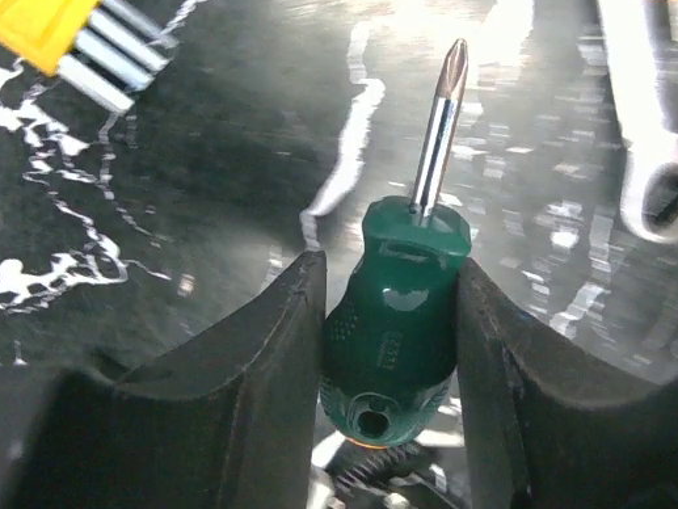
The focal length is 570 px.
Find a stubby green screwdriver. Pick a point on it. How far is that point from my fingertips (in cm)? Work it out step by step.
Where the fingertips would meet: at (388, 267), depth ≈ 14.9 cm
Stubby green screwdriver: at (396, 325), depth ≈ 12.7 cm
Forward = object depth − fingertip depth = 12.7 − 14.9 = -2.2 cm
Right of the fingertips ≈ 0.2 cm
Down from the fingertips ≈ 1.0 cm
Distance = √(forward² + right² + down²) = √((-2.2)² + 0.2² + 1.0²) = 2.4 cm
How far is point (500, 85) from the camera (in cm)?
19.4
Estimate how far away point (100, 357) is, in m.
0.186
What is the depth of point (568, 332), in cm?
23.8
